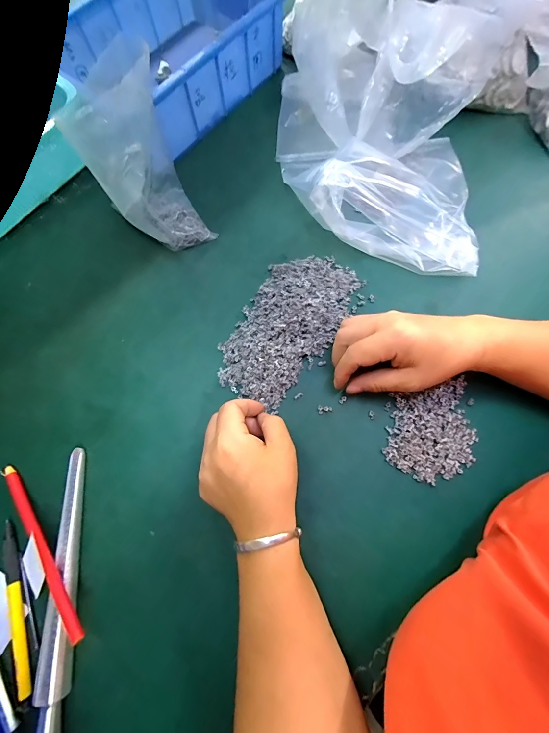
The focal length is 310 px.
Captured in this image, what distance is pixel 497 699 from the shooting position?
14.2cm

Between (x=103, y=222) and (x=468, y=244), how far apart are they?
0.42 m

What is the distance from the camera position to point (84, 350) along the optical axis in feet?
1.09

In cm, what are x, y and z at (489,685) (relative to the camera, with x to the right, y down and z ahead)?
(10.2, 15.2, 14.8)

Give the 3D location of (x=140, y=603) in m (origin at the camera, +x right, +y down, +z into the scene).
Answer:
(-0.114, 0.202, 0.265)

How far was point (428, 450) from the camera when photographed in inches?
11.26

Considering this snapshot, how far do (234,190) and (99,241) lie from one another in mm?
177

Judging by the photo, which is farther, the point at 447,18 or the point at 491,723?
the point at 447,18

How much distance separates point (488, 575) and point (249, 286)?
0.32 meters

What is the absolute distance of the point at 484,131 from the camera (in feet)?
1.32

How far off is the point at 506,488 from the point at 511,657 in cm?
15.5

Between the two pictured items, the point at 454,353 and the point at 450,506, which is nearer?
the point at 454,353

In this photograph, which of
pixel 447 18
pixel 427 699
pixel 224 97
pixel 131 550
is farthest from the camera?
pixel 224 97

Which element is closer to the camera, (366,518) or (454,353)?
(454,353)

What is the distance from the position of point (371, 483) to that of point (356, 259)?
0.785 ft

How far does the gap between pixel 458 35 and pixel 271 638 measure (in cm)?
56.0

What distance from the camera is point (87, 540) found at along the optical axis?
27.4 cm

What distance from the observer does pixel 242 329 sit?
0.33 m

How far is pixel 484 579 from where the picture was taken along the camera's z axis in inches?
7.75

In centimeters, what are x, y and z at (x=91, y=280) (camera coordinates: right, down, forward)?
(-21.2, -9.9, 36.0)

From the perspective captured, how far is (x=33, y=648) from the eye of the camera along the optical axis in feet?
0.82

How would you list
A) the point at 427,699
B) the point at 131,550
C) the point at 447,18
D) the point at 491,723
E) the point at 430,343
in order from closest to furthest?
the point at 491,723 < the point at 427,699 < the point at 430,343 < the point at 131,550 < the point at 447,18

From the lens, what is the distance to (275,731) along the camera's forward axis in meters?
0.19
